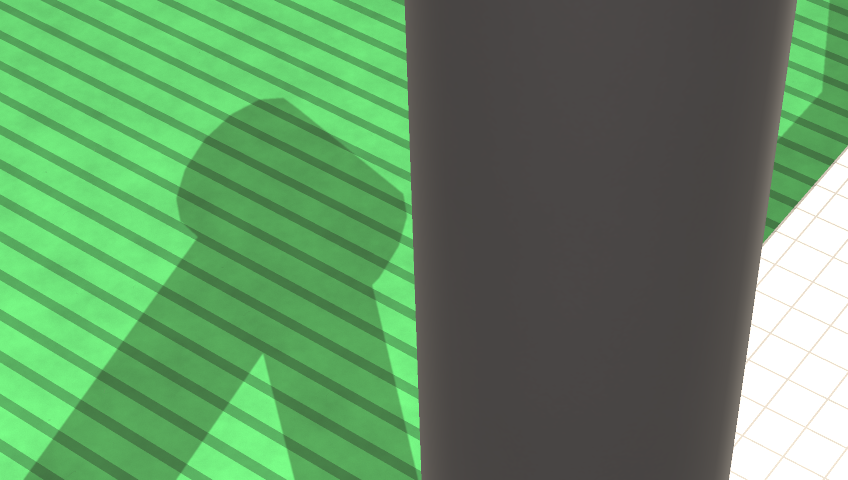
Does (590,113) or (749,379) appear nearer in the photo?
(590,113)

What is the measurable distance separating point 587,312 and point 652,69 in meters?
0.042

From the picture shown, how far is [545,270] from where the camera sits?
25.5 cm

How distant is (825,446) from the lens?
815 millimetres

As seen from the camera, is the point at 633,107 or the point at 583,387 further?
the point at 583,387

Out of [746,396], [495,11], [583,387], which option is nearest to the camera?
[495,11]

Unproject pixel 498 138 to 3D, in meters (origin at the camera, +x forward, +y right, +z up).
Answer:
(0.243, 0.009, 0.013)

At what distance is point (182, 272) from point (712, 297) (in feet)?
6.125

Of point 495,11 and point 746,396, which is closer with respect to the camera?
point 495,11

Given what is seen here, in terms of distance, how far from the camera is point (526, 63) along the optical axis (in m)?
0.231

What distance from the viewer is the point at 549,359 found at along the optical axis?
0.267 meters

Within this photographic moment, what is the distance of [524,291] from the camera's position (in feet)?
0.849

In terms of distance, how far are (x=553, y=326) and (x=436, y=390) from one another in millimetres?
34

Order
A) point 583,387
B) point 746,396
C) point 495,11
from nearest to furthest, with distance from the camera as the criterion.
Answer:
point 495,11 < point 583,387 < point 746,396

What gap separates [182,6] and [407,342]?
644mm

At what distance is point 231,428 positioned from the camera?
1950 mm

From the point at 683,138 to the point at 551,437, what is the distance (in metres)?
0.058

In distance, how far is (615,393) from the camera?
271mm

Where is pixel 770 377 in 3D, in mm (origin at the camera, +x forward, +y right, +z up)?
(843, 150, -60)

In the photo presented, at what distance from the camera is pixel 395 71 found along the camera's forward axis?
234.4 centimetres

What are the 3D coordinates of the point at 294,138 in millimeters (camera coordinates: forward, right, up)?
(2261, -150, 118)

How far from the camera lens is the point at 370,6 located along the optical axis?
2.435 meters

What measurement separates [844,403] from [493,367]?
1.921ft
